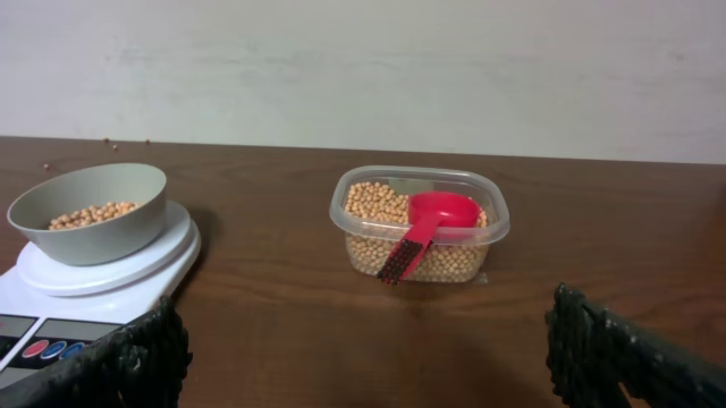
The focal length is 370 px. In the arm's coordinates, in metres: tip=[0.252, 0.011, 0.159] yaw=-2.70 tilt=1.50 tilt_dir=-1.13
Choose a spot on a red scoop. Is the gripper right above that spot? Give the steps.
Red scoop: at (452, 215)
Going straight down, the gripper lands: below the picture
Offset right in the picture ≈ 0.086 m
Offset up in the picture ≈ 0.239 m
Picture right, in the arm's axes = (cos(yaw), sin(yaw)) = (cos(-2.70), sin(-2.70)) = (-0.904, -0.427)
Picture up, in the arm's axes = (-sin(yaw), cos(yaw)) = (0.427, -0.904)
Move = offset right × picture right + offset up × picture up = 0.086 × (-0.904, -0.427) + 0.239 × (0.427, -0.904) = (0.024, -0.253) m
Target = tip + move = (0.252, 0.011) + (0.024, -0.253) = (0.276, -0.242) m
Length of the move = √(0.024² + (-0.253)²) = 0.254 m
Lined up (within 0.02 m)? 0.254 ≥ 0.02, so no
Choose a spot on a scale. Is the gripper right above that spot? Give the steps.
Scale: at (66, 302)
Going straight down, the gripper lands: below the picture
Offset right in the picture ≈ -0.238 m
Offset up in the picture ≈ 0.150 m
Picture right, in the arm's axes = (cos(yaw), sin(yaw)) = (cos(-2.70), sin(-2.70)) = (-0.904, -0.427)
Picture up, in the arm's axes = (-sin(yaw), cos(yaw)) = (0.427, -0.904)
Move = offset right × picture right + offset up × picture up = -0.238 × (-0.904, -0.427) + 0.150 × (0.427, -0.904) = (0.279, -0.034) m
Target = tip + move = (0.252, 0.011) + (0.279, -0.034) = (0.531, -0.023) m
Length of the move = √(0.279² + (-0.034)²) = 0.281 m
Lined up (within 0.02 m)? 0.281 ≥ 0.02, so no
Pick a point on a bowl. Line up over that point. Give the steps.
Bowl: at (94, 244)
Going straight down, the gripper lands: below the picture
Offset right in the picture ≈ -0.210 m
Offset up in the picture ≈ 0.168 m
Picture right, in the arm's axes = (cos(yaw), sin(yaw)) = (cos(-2.70), sin(-2.70)) = (-0.904, -0.427)
Picture up, in the arm's axes = (-sin(yaw), cos(yaw)) = (0.427, -0.904)
Move = offset right × picture right + offset up × picture up = -0.210 × (-0.904, -0.427) + 0.168 × (0.427, -0.904) = (0.262, -0.062) m
Target = tip + move = (0.252, 0.011) + (0.262, -0.062) = (0.514, -0.051) m
Length of the move = √(0.262² + (-0.062)²) = 0.269 m
Lined up before moving (within 0.02 m)? 0.269 ≥ 0.02, so no
